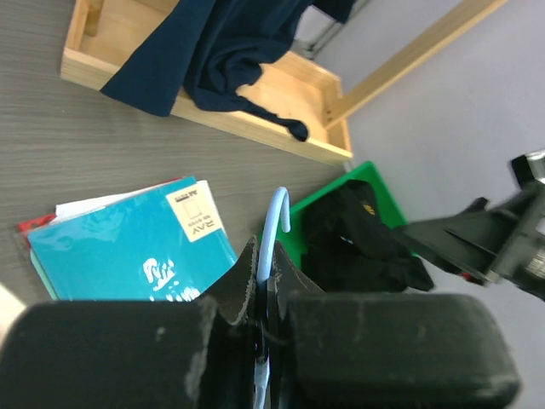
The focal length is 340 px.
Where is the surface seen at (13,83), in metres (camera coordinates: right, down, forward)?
(-0.358, -0.169, 0.454)

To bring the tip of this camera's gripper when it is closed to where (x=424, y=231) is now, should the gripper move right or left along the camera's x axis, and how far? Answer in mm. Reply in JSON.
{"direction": "right", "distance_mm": 145}

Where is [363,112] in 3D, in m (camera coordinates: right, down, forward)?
(0.237, -0.249, 0.881)

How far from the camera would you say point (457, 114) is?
705mm

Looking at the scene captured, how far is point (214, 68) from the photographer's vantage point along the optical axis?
559mm

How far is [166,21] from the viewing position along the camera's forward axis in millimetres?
305

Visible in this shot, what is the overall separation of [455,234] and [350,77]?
0.702m

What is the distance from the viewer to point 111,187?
482 millimetres

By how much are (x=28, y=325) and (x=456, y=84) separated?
0.828 meters

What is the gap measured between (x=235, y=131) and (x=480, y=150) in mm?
501

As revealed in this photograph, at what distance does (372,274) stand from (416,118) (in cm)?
41.9

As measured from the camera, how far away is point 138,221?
0.461 m

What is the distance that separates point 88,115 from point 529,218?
1.843 feet

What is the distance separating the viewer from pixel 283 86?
0.782m

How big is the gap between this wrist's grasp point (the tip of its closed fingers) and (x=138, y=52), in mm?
282

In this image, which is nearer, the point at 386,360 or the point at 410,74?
the point at 386,360

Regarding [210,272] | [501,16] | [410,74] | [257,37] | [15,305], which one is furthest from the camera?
[410,74]

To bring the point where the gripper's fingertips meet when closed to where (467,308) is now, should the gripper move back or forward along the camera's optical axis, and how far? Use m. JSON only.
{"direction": "back", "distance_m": 0.115}

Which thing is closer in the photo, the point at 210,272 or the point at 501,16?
the point at 210,272

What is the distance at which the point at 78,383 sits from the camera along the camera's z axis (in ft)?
0.094

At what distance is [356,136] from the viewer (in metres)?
0.906

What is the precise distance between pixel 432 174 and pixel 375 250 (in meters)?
0.308

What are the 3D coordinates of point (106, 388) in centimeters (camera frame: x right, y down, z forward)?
(-1.4, 1.6, 2.8)

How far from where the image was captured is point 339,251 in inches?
23.08

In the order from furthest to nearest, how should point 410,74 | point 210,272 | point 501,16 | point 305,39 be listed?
point 305,39, point 410,74, point 501,16, point 210,272

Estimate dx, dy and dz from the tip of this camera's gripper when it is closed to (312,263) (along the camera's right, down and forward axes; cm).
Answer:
(7.5, 8.7, 46.6)

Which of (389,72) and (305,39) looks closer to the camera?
(389,72)
